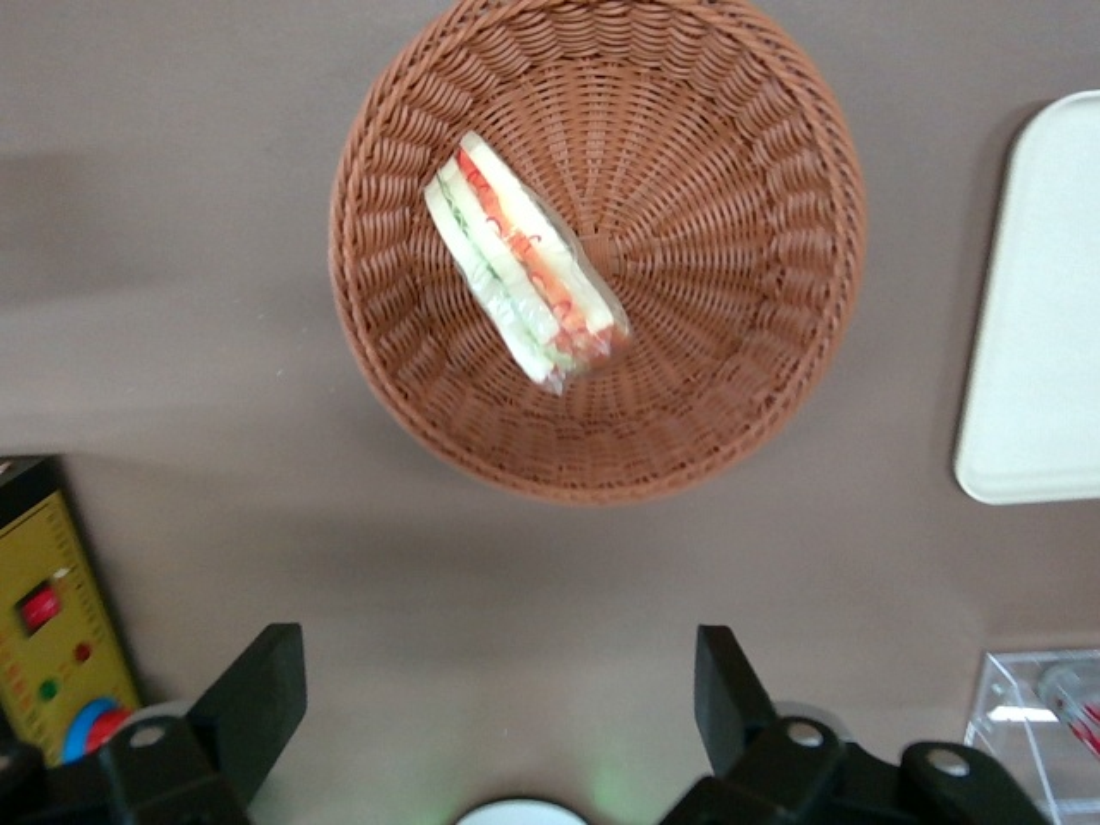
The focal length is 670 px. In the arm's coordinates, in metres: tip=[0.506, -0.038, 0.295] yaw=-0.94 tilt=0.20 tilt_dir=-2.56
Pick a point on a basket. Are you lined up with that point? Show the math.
Basket: pixel (741, 344)
Going straight down, the gripper lands at: (537, 340)
Error right in the picture ≈ 0.130 m
Error up in the picture ≈ 0.000 m
Picture right, in the arm's axes = (cos(yaw), sin(yaw)) = (cos(-0.94), sin(-0.94)) = (0.590, -0.808)
Picture up, in the arm's axes = (-sin(yaw), cos(yaw)) = (0.808, 0.590)
Move = error right · picture right + error up · picture up = 0.130 · (0.590, -0.808) + 0.000 · (0.808, 0.590) = (0.077, -0.105) m
Goal = tip + move = (0.506, -0.038) + (0.077, -0.105) = (0.583, -0.143) m
Length of the move = √(0.077² + (-0.105)²) = 0.130 m
Lined up (within 0.02 m)? 0.130 ≥ 0.02, so no
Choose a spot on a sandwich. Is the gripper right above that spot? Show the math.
Sandwich: pixel (521, 268)
Going straight down, the gripper lands at: (537, 340)
Error right in the picture ≈ -0.004 m
Error up in the picture ≈ 0.061 m
Picture right, in the arm's axes = (cos(yaw), sin(yaw)) = (cos(-0.94), sin(-0.94)) = (0.590, -0.808)
Picture up, in the arm's axes = (-sin(yaw), cos(yaw)) = (0.808, 0.590)
Move = error right · picture right + error up · picture up = -0.004 · (0.590, -0.808) + 0.061 · (0.808, 0.590) = (0.047, 0.039) m
Goal = tip + move = (0.506, -0.038) + (0.047, 0.039) = (0.553, 0.001) m
Length of the move = √(0.047² + 0.039²) = 0.061 m
Lined up (within 0.02 m)? 0.061 ≥ 0.02, so no
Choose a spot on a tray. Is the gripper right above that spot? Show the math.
Tray: pixel (1038, 327)
Going straight down, the gripper lands at: (537, 340)
Error right in the picture ≈ 0.328 m
Error up in the picture ≈ 0.008 m
Picture right, in the arm's axes = (cos(yaw), sin(yaw)) = (cos(-0.94), sin(-0.94)) = (0.590, -0.808)
Picture up, in the arm's axes = (-sin(yaw), cos(yaw)) = (0.808, 0.590)
Move = error right · picture right + error up · picture up = 0.328 · (0.590, -0.808) + 0.008 · (0.808, 0.590) = (0.200, -0.260) m
Goal = tip + move = (0.506, -0.038) + (0.200, -0.260) = (0.706, -0.298) m
Length of the move = √(0.200² + (-0.260)²) = 0.328 m
Lined up (within 0.02 m)? 0.328 ≥ 0.02, so no
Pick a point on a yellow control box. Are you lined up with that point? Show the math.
Yellow control box: pixel (54, 636)
Going straight down, the gripper lands at: (537, 340)
Error right in the picture ≈ -0.331 m
Error up in the picture ≈ -0.189 m
Picture right, in the arm's axes = (cos(yaw), sin(yaw)) = (cos(-0.94), sin(-0.94)) = (0.590, -0.808)
Picture up, in the arm's axes = (-sin(yaw), cos(yaw)) = (0.808, 0.590)
Move = error right · picture right + error up · picture up = -0.331 · (0.590, -0.808) + (-0.189) · (0.808, 0.590) = (-0.348, 0.156) m
Goal = tip + move = (0.506, -0.038) + (-0.348, 0.156) = (0.158, 0.118) m
Length of the move = √((-0.348)² + 0.156²) = 0.381 m
Lined up (within 0.02 m)? 0.381 ≥ 0.02, so no
